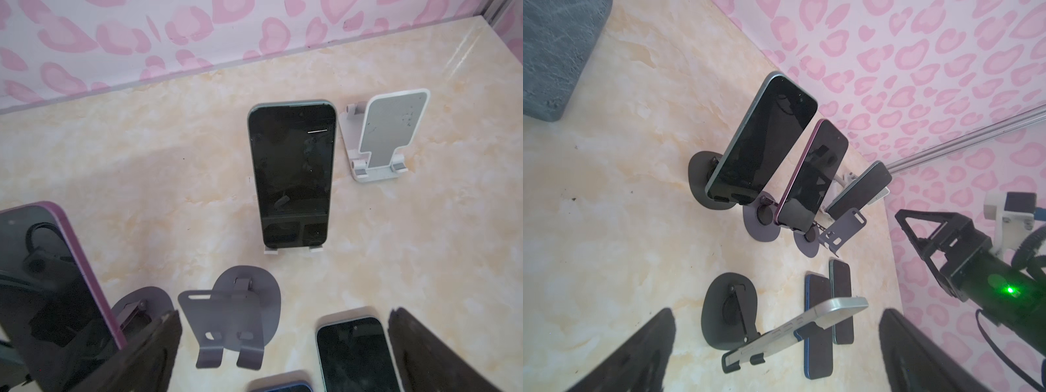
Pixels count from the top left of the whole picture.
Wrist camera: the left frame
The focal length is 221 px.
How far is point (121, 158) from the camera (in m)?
0.331
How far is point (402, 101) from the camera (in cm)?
22.4
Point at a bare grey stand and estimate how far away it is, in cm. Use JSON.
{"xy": [229, 325], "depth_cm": 17.6}
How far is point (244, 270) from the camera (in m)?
0.265
